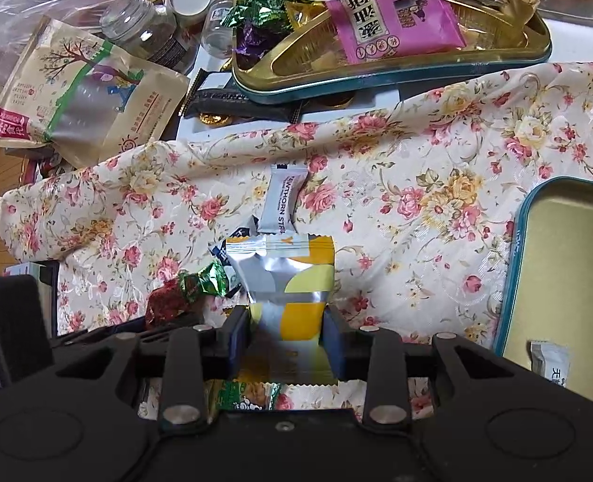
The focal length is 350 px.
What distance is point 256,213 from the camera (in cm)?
31.8

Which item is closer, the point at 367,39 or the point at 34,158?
the point at 367,39

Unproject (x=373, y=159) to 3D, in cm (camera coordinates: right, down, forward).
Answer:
(6.7, -6.9, 29.3)

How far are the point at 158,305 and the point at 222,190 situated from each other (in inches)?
4.95

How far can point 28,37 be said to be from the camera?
0.292 m

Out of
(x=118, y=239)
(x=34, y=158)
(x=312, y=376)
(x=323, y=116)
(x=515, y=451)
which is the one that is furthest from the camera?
(x=34, y=158)

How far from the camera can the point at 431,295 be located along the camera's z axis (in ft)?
0.821

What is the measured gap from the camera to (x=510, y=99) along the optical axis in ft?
0.784

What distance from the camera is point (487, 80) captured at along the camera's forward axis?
230 mm

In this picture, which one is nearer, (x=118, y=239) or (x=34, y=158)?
(x=118, y=239)

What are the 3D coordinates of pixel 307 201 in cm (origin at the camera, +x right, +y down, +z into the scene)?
(0.9, -3.4, 30.4)

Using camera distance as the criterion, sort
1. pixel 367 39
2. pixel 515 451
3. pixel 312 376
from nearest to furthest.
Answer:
pixel 515 451
pixel 312 376
pixel 367 39

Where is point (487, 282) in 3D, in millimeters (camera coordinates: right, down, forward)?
(144, 32, 237)

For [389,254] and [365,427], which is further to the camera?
[389,254]

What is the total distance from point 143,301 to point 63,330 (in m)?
0.151

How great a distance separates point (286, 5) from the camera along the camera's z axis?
0.862ft

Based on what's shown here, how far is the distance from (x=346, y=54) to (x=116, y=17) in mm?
266

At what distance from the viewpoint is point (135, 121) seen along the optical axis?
0.331 meters

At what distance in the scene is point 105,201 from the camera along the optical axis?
1.111 ft

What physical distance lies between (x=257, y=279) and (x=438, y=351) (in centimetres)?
8.2

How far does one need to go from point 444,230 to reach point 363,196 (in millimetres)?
73

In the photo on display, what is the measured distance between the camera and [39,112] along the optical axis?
0.298 metres

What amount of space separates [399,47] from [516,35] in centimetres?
11.4
